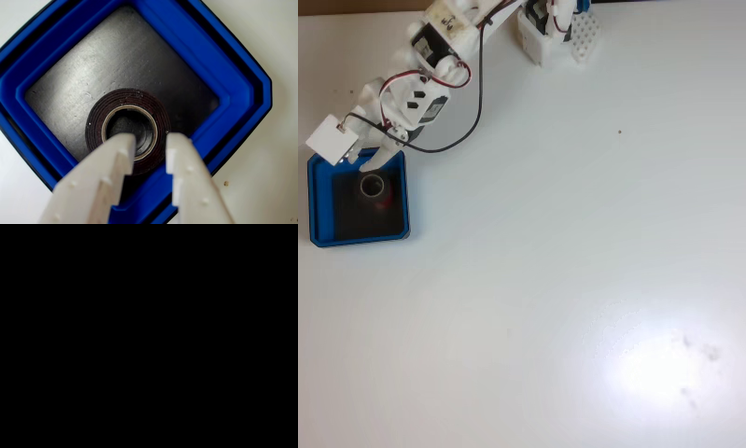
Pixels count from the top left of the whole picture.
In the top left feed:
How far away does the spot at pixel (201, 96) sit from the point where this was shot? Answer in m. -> 0.145 m
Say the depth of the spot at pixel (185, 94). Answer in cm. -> 14.4 cm
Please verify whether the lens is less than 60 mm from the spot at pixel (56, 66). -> no
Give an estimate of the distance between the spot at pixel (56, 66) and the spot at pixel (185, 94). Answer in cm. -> 16.0 cm
